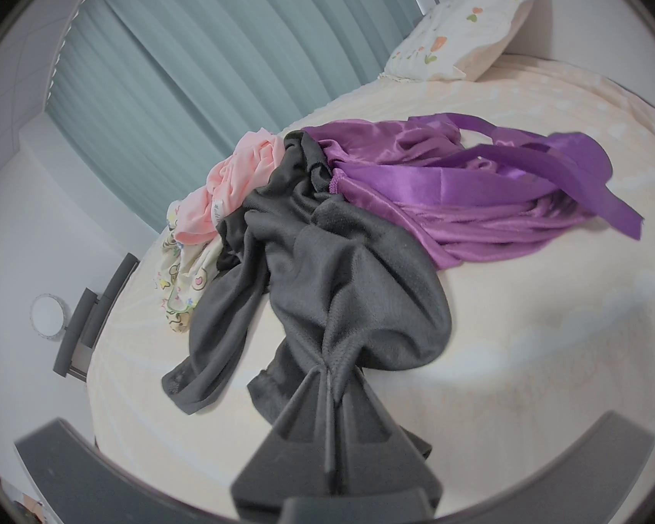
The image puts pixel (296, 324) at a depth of eleven centimetres.
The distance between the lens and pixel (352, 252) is eleven centimetres.
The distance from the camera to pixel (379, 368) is nine centimetres.
